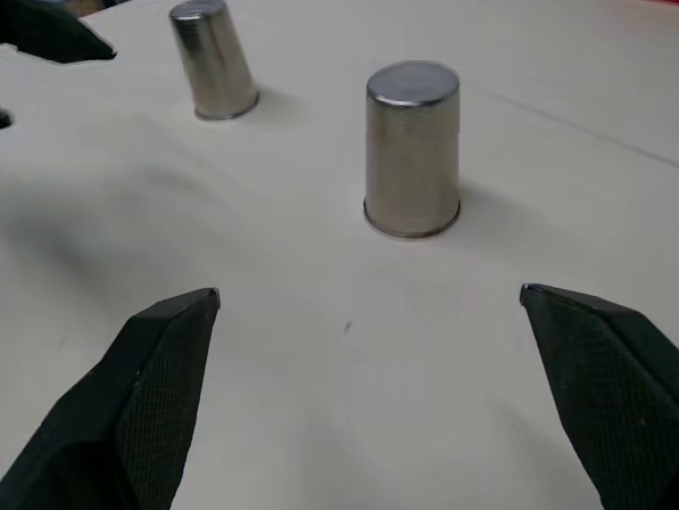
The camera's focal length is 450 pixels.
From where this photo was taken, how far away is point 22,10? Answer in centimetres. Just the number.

21.2

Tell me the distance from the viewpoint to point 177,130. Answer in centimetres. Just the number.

36.7

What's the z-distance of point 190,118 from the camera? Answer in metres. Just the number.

0.378

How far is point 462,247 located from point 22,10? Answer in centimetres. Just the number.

25.0

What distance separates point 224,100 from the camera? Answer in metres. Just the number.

0.366

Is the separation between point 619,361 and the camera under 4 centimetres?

no

